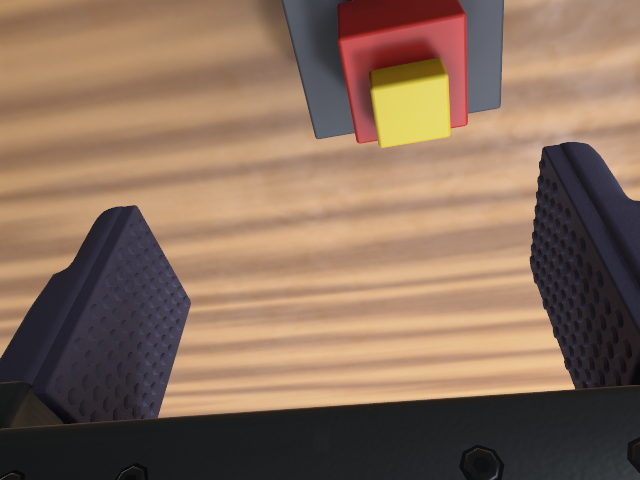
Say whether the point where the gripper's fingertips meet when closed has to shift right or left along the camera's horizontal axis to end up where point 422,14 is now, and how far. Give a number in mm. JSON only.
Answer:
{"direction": "right", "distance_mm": 43}

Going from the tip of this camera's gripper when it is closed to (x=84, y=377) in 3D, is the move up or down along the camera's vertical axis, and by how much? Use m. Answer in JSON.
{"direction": "down", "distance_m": 0.028}

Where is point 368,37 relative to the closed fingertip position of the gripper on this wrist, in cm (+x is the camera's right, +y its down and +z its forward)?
(1.8, -9.4, 11.0)

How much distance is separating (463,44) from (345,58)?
2.21 inches

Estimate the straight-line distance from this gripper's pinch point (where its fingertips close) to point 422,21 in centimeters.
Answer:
15.1

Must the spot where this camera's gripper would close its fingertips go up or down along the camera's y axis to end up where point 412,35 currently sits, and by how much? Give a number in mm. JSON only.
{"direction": "up", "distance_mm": 95}

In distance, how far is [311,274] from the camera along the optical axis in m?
0.544

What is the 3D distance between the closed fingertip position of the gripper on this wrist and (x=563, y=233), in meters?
0.052

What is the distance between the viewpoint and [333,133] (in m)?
0.338

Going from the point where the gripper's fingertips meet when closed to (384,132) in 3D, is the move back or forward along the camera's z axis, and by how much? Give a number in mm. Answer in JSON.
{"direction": "forward", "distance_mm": 121}

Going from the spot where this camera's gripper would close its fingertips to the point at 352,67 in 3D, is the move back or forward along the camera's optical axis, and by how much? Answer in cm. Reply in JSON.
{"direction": "forward", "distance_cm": 12.0}

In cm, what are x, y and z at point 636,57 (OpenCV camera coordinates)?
(23.4, -13.5, 37.8)

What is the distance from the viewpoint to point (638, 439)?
0.057 m

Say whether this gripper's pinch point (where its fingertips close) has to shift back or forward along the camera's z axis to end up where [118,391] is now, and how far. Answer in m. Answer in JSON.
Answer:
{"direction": "back", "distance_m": 0.023}

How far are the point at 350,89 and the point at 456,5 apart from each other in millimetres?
62

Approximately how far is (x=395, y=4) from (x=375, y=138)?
0.067 metres

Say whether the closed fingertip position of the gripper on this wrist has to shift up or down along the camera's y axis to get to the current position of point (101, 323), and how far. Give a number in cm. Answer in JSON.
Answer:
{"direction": "down", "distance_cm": 1.8}

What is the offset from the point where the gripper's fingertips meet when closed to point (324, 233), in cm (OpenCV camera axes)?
(-0.1, -0.5, 37.2)

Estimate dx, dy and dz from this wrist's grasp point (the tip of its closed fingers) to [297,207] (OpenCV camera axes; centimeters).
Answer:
(-2.6, -2.9, 35.1)

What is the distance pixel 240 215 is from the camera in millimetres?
490
